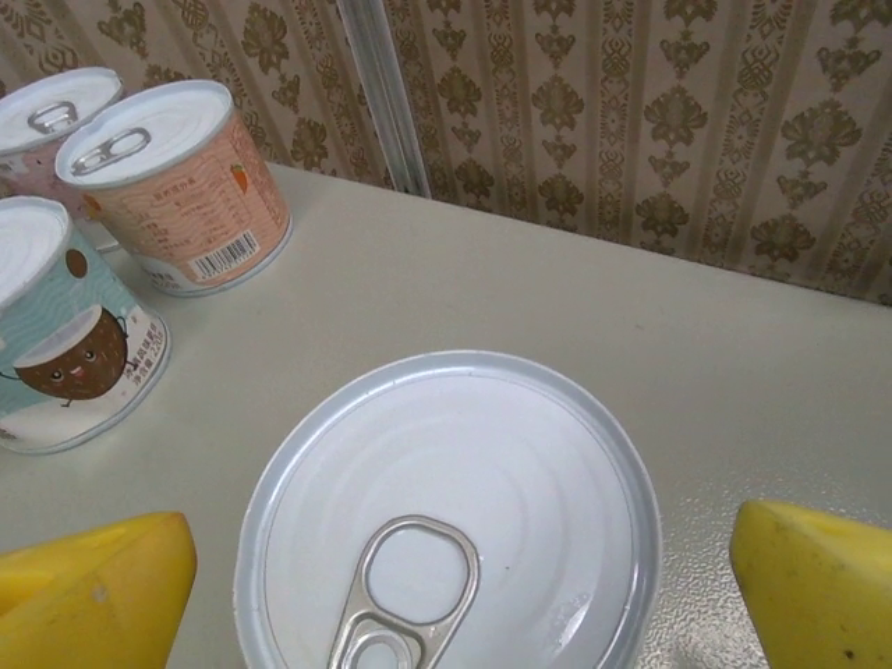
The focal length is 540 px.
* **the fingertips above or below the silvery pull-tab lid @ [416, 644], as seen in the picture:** above
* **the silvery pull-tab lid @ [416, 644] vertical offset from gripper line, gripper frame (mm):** 61 down
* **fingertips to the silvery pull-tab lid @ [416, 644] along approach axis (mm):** 21
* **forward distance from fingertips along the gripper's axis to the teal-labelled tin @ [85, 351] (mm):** 96
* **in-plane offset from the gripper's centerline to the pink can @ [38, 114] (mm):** 199 to the left and 55 up
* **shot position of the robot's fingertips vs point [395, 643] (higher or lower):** higher
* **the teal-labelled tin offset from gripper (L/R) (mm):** 129 to the left
